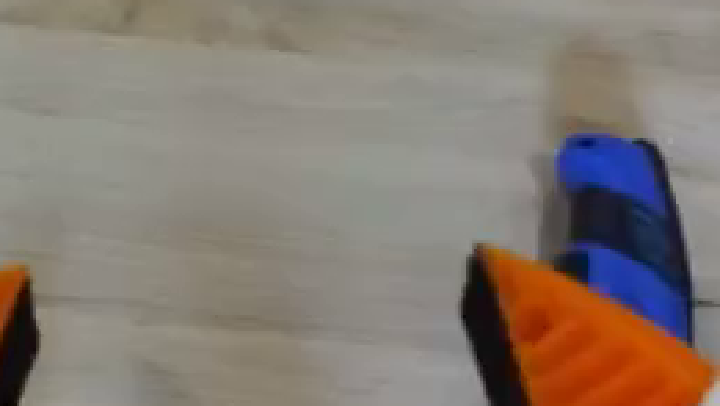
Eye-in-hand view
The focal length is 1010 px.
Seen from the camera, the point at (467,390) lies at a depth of 42.4 cm.
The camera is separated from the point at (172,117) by 45.6 cm.
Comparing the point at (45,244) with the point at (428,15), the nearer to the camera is the point at (45,244).
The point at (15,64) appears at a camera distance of 45.6 cm.
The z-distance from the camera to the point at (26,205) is 43.0 cm.
